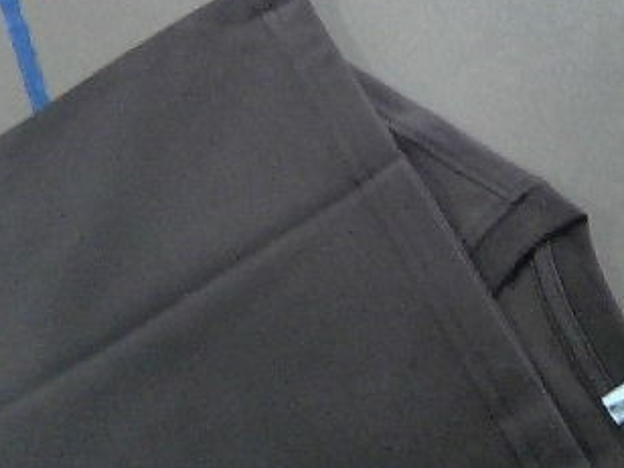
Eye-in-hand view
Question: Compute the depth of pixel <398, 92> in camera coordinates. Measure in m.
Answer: The depth is 0.371 meters.

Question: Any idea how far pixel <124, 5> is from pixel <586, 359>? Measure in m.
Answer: 0.251 meters or so.

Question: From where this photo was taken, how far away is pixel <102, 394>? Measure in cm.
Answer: About 37.7 centimeters from the camera.

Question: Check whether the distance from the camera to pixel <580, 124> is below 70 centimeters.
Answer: Yes.

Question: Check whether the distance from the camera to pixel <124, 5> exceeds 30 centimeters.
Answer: Yes.

